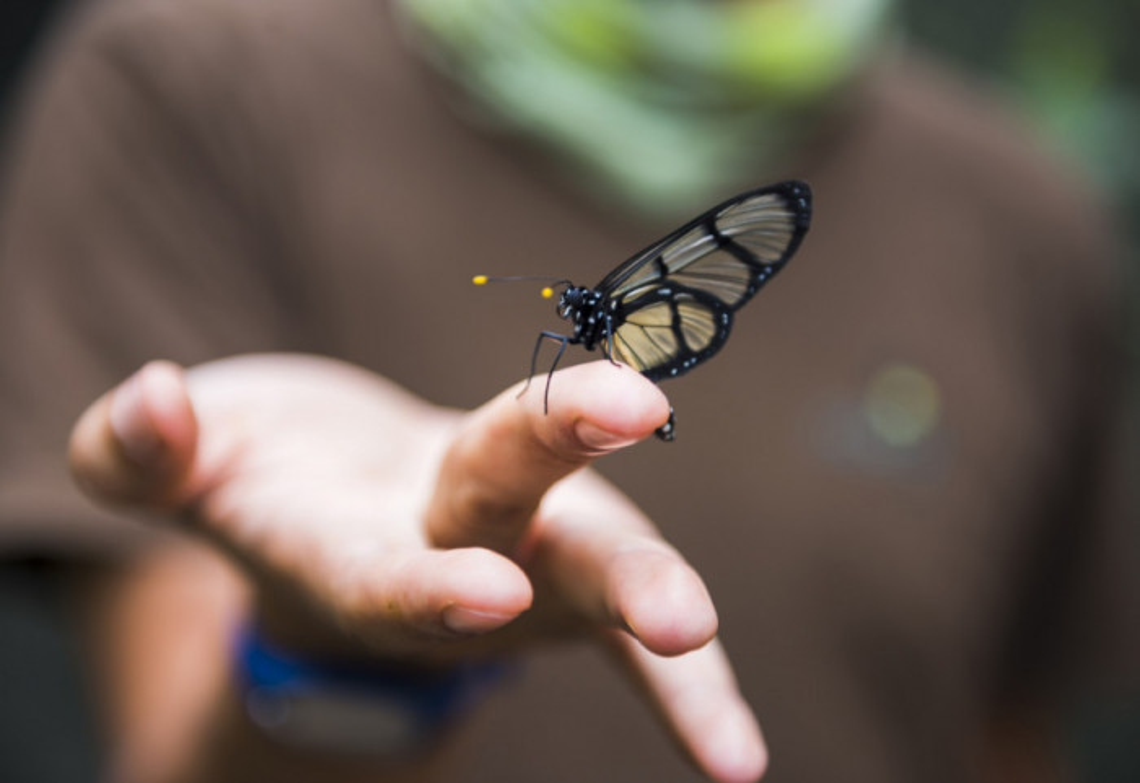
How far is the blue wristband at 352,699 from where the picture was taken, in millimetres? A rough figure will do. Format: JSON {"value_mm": 398}
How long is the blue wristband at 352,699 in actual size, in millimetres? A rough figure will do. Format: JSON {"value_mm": 63}
